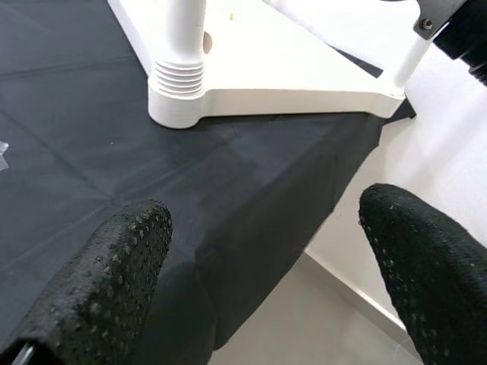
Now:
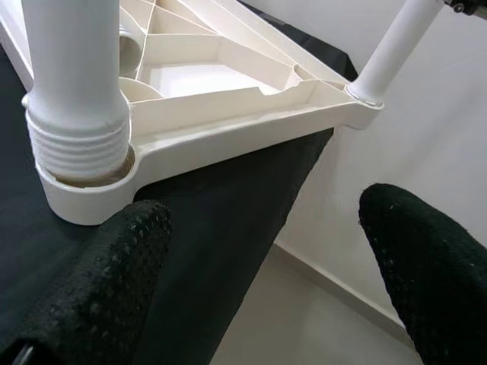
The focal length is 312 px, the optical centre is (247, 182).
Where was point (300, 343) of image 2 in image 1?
out of view
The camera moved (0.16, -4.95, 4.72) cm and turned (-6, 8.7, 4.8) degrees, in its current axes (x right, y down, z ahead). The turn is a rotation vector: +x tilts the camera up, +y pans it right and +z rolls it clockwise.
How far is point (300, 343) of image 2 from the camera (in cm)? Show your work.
In image 1: out of view, so can't triangulate
Estimated depth ≈ 85.4 cm
